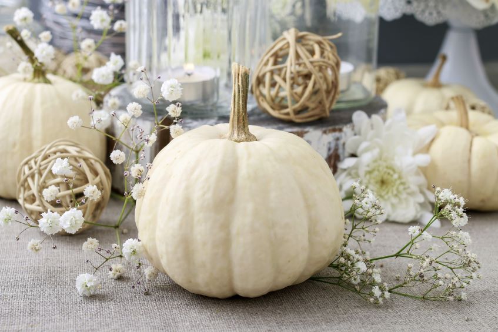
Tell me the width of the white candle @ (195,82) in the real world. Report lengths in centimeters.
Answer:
3.6 centimeters.
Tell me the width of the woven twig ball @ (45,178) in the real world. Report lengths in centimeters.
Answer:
5.9 centimeters.
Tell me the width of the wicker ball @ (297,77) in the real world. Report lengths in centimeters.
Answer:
5.9 centimeters.
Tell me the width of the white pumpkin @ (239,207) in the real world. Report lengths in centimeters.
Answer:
11.2 centimeters.
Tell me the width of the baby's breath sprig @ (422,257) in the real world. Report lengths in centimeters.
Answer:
6.6 centimeters.
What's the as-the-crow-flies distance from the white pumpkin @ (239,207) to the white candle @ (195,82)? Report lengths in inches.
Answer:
7.1 inches.
